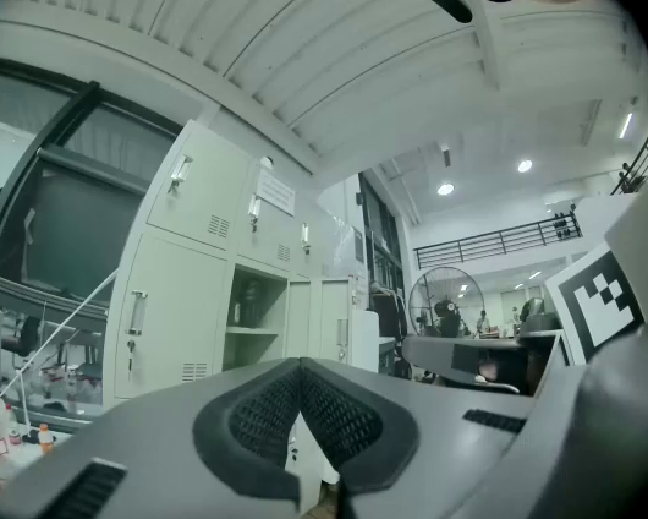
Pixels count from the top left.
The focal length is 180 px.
Estimate how far from the lens the bottle at (248, 302) is.
=> 66.6 centimetres, roughly.
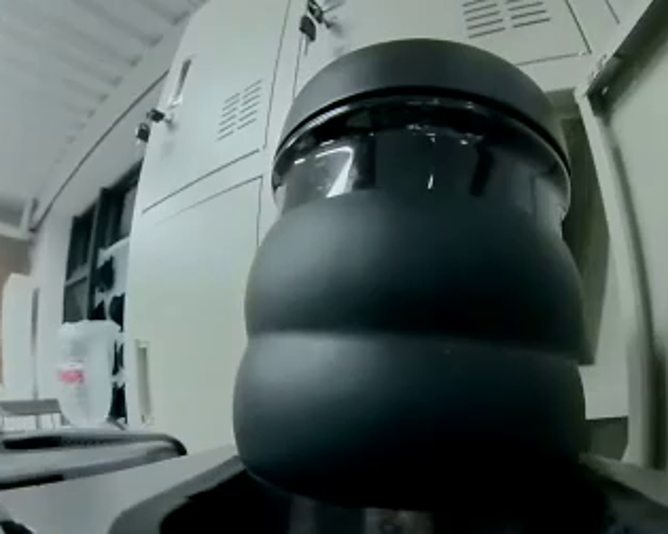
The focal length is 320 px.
Estimate how far from the lens the canister at (412, 278) is.
=> 6.3 centimetres, roughly.
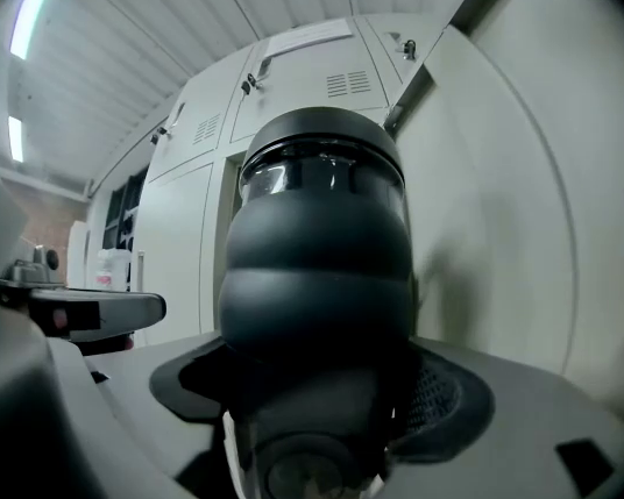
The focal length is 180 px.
Estimate how far from the lens the bottle at (319, 296) is.
=> 6.5 centimetres, roughly.
